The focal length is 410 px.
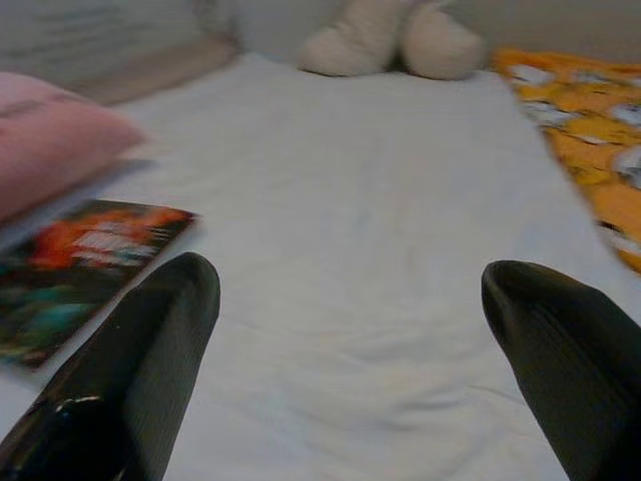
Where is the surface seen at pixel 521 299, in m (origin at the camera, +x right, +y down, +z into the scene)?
(0.041, 0.013, 0.083)

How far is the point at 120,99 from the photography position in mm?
788

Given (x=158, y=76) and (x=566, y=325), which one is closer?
(x=566, y=325)

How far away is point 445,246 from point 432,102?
50.5cm

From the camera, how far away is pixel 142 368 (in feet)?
0.20

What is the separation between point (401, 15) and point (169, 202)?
797mm

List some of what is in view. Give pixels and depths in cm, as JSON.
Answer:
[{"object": "book", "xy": [80, 266], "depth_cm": 34.6}]

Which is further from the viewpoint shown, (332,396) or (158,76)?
(158,76)

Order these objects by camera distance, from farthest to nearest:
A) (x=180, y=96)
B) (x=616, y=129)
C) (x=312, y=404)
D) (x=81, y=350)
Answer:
(x=180, y=96)
(x=616, y=129)
(x=312, y=404)
(x=81, y=350)

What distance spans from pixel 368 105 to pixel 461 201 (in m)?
0.39

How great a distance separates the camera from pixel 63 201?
1.403 feet

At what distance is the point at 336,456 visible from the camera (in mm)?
231

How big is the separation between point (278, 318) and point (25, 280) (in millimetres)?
212

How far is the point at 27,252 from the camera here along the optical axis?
358 millimetres

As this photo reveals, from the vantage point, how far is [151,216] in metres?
0.41

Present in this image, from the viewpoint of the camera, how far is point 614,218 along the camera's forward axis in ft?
1.42

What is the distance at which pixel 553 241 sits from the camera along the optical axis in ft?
1.34

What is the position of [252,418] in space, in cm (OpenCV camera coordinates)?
(-4.1, 11.0, 24.7)
